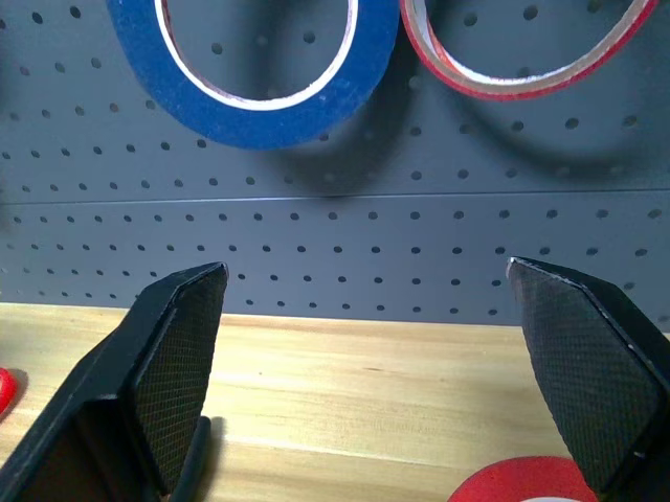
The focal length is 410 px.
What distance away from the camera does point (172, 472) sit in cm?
6.9

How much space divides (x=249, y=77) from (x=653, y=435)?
0.207 meters

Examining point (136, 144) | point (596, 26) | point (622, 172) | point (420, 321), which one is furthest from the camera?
point (420, 321)

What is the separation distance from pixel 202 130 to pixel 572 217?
197 millimetres

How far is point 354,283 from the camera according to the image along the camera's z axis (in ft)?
0.922

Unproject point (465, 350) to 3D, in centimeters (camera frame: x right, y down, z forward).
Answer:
(9.0, 6.8, 27.2)

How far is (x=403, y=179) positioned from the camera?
0.228 metres

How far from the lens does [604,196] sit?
21.5 cm

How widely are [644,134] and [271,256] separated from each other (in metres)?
0.214

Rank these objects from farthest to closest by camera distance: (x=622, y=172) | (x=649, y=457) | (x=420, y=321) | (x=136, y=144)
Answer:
(x=420, y=321)
(x=136, y=144)
(x=622, y=172)
(x=649, y=457)

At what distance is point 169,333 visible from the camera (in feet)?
0.222

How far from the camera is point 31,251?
31.9cm

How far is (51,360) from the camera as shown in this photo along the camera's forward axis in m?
0.305

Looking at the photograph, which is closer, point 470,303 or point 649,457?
point 649,457

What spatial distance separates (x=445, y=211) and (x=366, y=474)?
0.149 meters

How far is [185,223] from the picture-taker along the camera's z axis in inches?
10.80

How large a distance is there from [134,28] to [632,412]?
0.200 meters

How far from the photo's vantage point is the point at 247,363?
11.21 inches

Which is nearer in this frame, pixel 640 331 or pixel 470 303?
pixel 640 331

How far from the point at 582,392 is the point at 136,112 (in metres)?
0.245

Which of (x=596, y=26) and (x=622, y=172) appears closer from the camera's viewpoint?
(x=596, y=26)

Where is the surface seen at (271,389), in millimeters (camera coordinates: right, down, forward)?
(-37, 91, 266)

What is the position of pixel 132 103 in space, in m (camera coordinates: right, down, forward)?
(-0.110, -0.081, 0.230)
